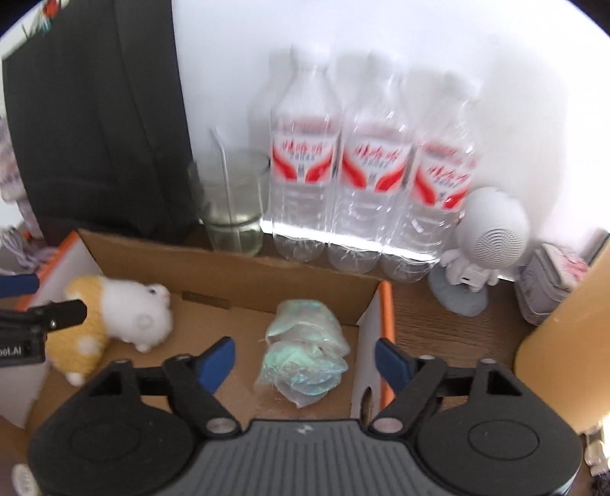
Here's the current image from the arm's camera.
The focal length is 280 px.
What's the z-distance of the cardboard box near (236, 267) from the camera? Roughly is fine.
About 9 inches.
Next, the distance between the plush toy near (117, 320) and the cardboard box near (236, 267). Roughly is fine.
My estimate is 5 inches.
i need the depth for the plush toy near (117, 320)
Roughly is fine.
Roughly 8 inches from the viewpoint.
From the viewpoint of this shot, is pixel (203, 173) under 6.4 inches away?
nope
Compute the depth of pixel (493, 156) in camera coordinates. Roughly is fine.
Estimated at 9 inches.
depth of pixel (535, 342)
Roughly is fine.
I'd say 8 inches.
